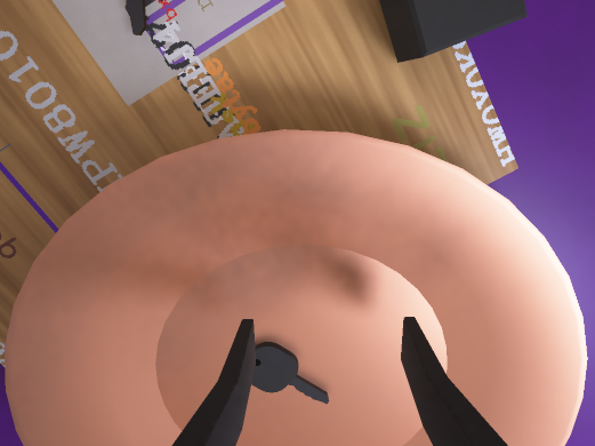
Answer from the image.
forward TCP travel left to the plate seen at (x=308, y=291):
1.9 cm.
alignment offset from the gripper axis to the key seen at (x=281, y=372):
Left 2.1 cm, then down 3.2 cm.
remaining TCP advance to the key seen at (x=281, y=372):
1.6 cm.
in-hand camera vertical offset from the gripper axis to the plate:
Up 1.1 cm.
end effector aim correction toward point (x=21, y=145):
Left 12.4 cm, then up 7.7 cm.
point (x=32, y=17) relative to gripper:
Left 10.9 cm, then up 12.4 cm, then forward 2.0 cm.
the plate sideways distance from gripper:
Left 0.8 cm.
jaw tips to point (x=21, y=145) forward along the approach axis:
2.0 cm.
